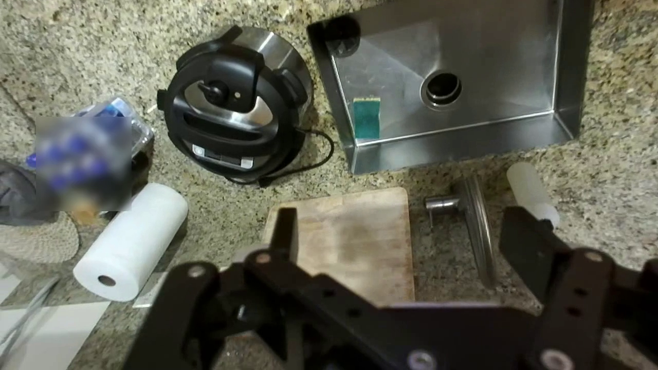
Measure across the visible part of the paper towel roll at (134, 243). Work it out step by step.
True size ≈ 15.1 cm
Opposite edges: (109, 223), (158, 261)
Size in pixels = √((158 - 109)² + (261 - 223)²) = 62 px
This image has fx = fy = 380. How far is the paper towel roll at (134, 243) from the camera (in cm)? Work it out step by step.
Depth = focal length · true size / size in pixels = 380 · 15.1 / 62 = 92.5 cm
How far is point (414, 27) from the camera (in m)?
0.88
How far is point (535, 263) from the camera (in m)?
0.14
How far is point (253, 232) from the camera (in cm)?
112.0
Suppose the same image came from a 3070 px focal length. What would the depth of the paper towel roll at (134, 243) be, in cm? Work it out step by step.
Depth = focal length · true size / size in pixels = 3070 · 15.1 / 62 = 747.7 cm
